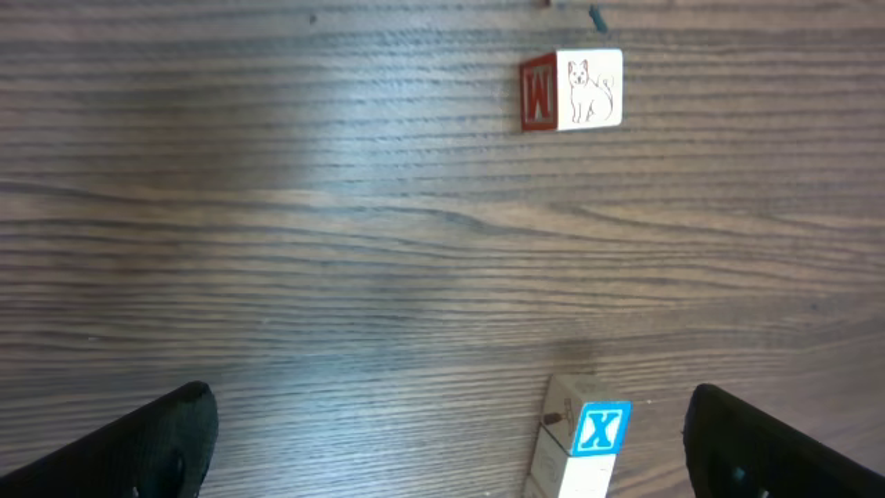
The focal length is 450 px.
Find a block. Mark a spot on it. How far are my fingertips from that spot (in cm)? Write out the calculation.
Where the fingertips would meet: at (440, 409), depth ≈ 9.5 cm
Block: at (573, 78), depth ≈ 17.3 cm
Ahead = object depth - fingertip depth = 17.3 - 9.5 = 7.8 cm
Right of the fingertips ≈ 5.0 cm
Down from the fingertips ≈ -10.0 cm
Total distance = √(ahead² + right² + down²) = √(7.8² + 5.0² + (-10.0)²) = 13.6 cm
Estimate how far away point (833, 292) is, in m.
0.304
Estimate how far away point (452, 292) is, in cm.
21.2
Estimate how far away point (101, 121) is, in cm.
15.4
